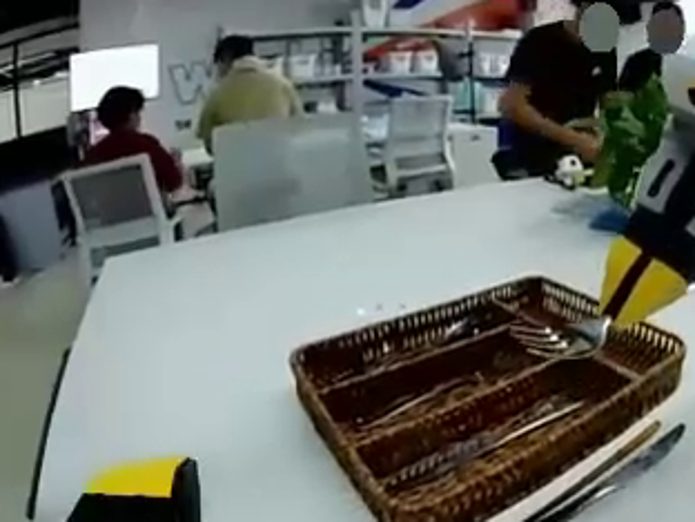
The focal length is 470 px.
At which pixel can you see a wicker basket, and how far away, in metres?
(491,413), 0.404 metres

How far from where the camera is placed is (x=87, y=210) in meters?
1.983

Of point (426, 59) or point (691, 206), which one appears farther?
point (426, 59)

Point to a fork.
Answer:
(546,333)

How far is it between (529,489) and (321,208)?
107.6 centimetres

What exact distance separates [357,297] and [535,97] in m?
1.307

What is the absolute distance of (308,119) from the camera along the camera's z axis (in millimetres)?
1334

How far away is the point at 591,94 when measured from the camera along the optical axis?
5.076ft

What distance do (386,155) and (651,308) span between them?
277.8 centimetres

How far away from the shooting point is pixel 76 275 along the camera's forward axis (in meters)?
3.479

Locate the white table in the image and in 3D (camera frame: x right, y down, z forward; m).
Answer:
(239, 311), at (-0.173, 0.078, 0.733)

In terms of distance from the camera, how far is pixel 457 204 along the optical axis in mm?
1196

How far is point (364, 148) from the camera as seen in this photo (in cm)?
136.0

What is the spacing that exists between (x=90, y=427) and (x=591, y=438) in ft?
1.742

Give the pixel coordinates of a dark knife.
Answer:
[611,480]

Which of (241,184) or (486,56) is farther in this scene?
(486,56)

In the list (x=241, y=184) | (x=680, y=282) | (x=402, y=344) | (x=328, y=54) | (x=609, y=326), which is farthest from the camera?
(x=328, y=54)

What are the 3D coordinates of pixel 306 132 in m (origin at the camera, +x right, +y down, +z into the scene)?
(-0.129, -0.364, 1.332)

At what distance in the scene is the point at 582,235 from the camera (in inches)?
34.79

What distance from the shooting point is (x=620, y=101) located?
76.4 cm

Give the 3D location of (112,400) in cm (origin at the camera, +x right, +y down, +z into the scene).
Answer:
(-30.4, 17.0, 52.4)
